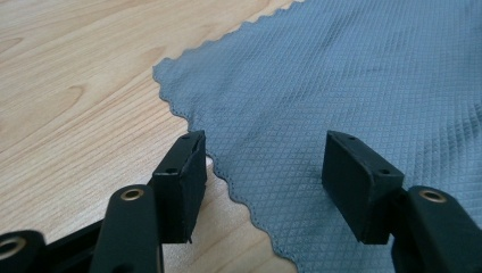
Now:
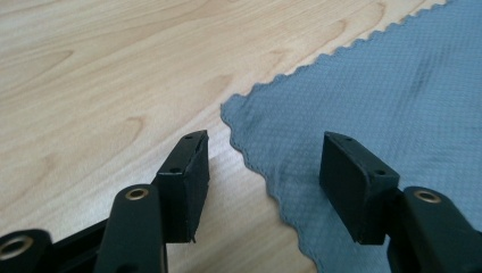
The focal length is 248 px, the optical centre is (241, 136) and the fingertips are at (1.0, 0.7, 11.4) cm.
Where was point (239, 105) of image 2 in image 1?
[169, 66]
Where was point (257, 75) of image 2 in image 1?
[188, 45]
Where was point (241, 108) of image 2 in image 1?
[170, 68]
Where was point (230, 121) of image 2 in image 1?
[160, 79]
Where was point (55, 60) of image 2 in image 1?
[5, 46]
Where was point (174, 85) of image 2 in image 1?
[114, 58]
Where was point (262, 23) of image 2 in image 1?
[194, 4]
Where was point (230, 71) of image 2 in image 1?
[164, 43]
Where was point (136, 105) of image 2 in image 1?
[79, 76]
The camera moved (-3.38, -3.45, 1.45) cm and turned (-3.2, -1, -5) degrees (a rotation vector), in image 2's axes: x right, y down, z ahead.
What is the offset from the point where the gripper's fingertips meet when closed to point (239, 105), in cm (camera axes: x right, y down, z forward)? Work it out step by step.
In image 1: (169, 66)
Lens distortion: small
Corrected for the turn = (169, 66) rotated by (3.2, 1, 5) degrees = (179, 45)
Parallax in x = 179 − 239 = -60 px
Pixels from centre = 179 − 241 = -62 px
Depth = (focal length × move right − pixels from centre × move ahead) / parallax = (248 × (-3.38) − (-62) × 1.45) / (-60) = (-838.24 − (-89.9)) / (-60) = -748.34 / (-60) = 12.5 cm
Right of the camera = (x − centre x) × depth / focal length = (239 − 241) × 12.5 / 248 = -0.1 cm
Down from the camera = (y − centre y) × depth / focal length = (105 − 136) × 12.5 / 248 = -1.6 cm
From the fingertips = (right, down, depth) − fingertips = (-0.1, -1.6, 12.5) − (1.0, 0.7, 11.4) = (-1.1, -2.3, 1.1) cm
Would closing now pinch that exact spot? no
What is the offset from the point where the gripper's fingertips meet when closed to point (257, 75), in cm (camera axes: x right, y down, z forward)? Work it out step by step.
In image 1: (188, 45)
Lens distortion: small
Corrected for the turn = (188, 45) rotated by (3.2, 1, 5) degrees = (200, 25)
Parallax in x = 200 − 257 = -57 px
Pixels from centre = 200 − 241 = -41 px
Depth = (focal length × move right − pixels from centre × move ahead) / parallax = (248 × (-3.38) − (-41) × 1.45) / (-57) = (-838.24 − (-59.45)) / (-57) = -778.79 / (-57) = 13.7 cm
Right of the camera = (x − centre x) × depth / focal length = (257 − 241) × 13.7 / 248 = 0.9 cm
Down from the camera = (y − centre y) × depth / focal length = (75 − 136) × 13.7 / 248 = -3.4 cm
From the fingertips = (right, down, depth) − fingertips = (0.9, -3.4, 13.7) − (1.0, 0.7, 11.4) = (-0.1, -4.1, 2.3) cm
Would closing now pinch that exact spot? no
